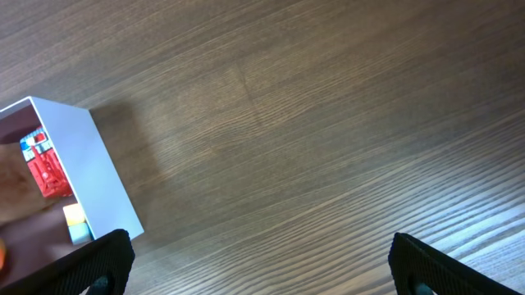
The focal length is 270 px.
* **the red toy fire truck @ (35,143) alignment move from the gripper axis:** Left: 25.7 cm and down: 5.1 cm.
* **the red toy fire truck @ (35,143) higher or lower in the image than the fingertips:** Higher.
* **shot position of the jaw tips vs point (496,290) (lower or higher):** Higher.
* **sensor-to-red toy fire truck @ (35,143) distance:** 30.0 cm.
